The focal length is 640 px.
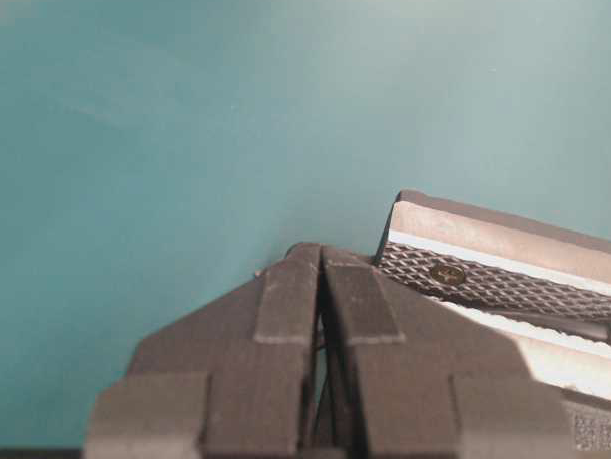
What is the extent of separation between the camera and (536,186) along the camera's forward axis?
288 millimetres

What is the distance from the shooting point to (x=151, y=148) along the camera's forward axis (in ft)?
0.897

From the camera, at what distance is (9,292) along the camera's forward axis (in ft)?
0.739

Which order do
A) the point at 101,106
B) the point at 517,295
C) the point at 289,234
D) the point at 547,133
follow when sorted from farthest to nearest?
the point at 547,133 → the point at 101,106 → the point at 289,234 → the point at 517,295

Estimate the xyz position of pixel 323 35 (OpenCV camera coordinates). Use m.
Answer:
(0.009, -0.101, 0.332)

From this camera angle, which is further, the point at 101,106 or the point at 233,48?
the point at 233,48

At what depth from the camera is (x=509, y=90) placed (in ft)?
1.066

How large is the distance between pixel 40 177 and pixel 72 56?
76 millimetres

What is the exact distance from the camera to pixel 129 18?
0.322 metres

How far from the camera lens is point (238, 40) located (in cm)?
32.2

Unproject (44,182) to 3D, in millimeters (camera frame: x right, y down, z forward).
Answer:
(-106, -19, 256)

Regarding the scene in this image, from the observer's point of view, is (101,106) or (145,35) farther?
(145,35)

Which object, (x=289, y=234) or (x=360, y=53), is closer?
(x=289, y=234)

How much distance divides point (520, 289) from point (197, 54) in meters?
0.235

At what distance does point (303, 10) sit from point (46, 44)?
0.133 m

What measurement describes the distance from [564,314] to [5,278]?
19.3cm

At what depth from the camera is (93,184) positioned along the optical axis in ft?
0.849

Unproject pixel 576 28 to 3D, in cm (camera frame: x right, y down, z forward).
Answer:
(15.4, -11.5, 36.4)

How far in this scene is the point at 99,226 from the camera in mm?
247

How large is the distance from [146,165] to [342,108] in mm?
96

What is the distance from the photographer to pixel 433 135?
0.982 ft

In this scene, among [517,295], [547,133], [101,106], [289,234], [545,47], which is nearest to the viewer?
[517,295]

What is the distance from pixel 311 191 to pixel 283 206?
0.048 ft
